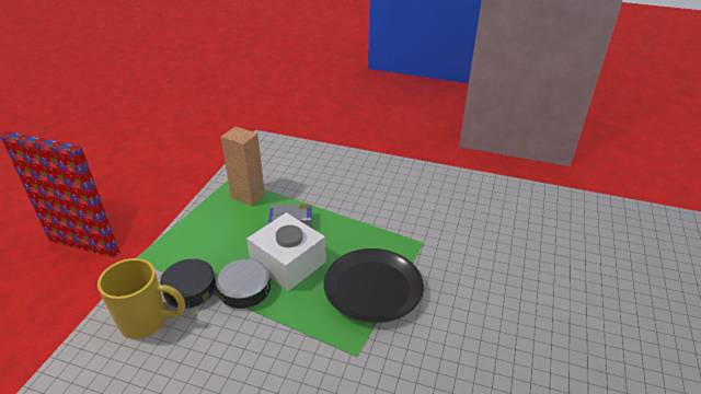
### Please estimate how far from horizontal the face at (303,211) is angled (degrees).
0

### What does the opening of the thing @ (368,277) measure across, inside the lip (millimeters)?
159

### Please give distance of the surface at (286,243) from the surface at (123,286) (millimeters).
258

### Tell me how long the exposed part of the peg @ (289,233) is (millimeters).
11

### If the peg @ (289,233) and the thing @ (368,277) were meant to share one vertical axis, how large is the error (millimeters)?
152

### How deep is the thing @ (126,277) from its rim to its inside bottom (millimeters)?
95

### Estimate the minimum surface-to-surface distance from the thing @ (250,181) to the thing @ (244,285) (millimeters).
178

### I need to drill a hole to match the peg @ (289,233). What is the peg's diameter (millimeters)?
45

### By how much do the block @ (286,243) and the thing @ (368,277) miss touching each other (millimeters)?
20

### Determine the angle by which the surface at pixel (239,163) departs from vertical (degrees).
0

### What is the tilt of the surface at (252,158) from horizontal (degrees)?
90

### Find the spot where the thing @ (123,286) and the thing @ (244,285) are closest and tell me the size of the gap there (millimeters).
59

